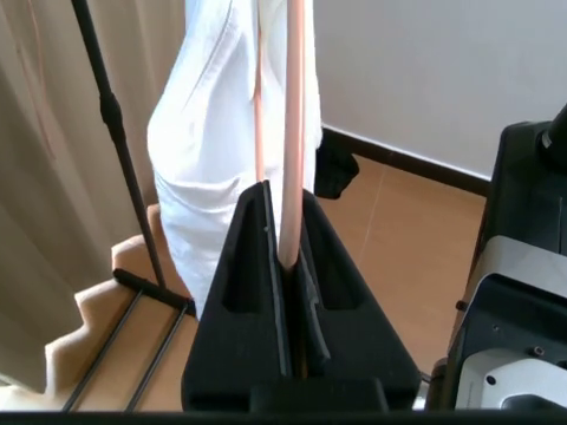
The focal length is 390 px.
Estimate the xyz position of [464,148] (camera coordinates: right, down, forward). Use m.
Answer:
(0.731, -0.262, 1.632)

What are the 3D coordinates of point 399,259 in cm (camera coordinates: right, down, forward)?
(43.2, 17.4, 148.9)

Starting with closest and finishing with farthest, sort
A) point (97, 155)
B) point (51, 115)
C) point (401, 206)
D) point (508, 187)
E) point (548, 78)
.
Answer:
point (508, 187) → point (51, 115) → point (97, 155) → point (548, 78) → point (401, 206)

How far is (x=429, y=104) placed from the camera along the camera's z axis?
154.2cm

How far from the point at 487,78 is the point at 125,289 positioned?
56.67 inches

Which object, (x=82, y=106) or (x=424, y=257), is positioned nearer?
(x=82, y=106)

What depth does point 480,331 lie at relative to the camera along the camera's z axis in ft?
1.258

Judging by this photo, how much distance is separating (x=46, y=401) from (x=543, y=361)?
120.1cm

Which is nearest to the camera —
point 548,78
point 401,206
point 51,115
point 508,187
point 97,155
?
point 508,187

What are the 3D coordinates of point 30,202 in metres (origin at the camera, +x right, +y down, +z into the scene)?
(-0.574, -0.023, 0.827)

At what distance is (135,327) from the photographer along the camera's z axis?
1.195 metres

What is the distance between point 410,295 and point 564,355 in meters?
1.058

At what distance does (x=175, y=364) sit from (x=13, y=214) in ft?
2.050

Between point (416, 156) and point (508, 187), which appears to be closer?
point (508, 187)

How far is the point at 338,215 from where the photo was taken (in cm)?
158.3

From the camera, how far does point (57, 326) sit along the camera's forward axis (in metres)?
1.078

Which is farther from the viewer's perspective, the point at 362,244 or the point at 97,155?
the point at 362,244

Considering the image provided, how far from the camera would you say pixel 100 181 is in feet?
3.411

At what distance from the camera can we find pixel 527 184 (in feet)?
1.531

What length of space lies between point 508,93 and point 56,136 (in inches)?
56.71

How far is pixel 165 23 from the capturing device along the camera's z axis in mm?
1046

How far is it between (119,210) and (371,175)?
42.14 inches

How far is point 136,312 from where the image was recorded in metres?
1.223
